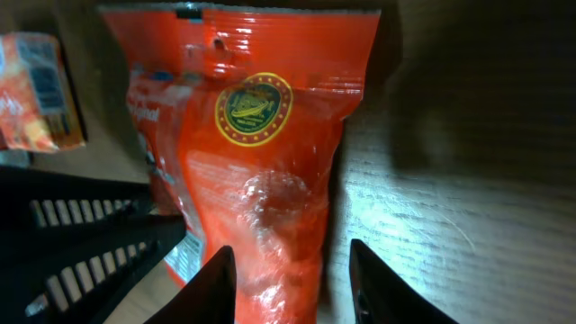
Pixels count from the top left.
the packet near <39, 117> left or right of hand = left
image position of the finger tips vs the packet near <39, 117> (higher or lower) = lower
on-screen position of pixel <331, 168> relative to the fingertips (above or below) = above
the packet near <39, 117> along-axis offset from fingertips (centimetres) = 10
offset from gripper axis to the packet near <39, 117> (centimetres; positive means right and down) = (-16, -2)
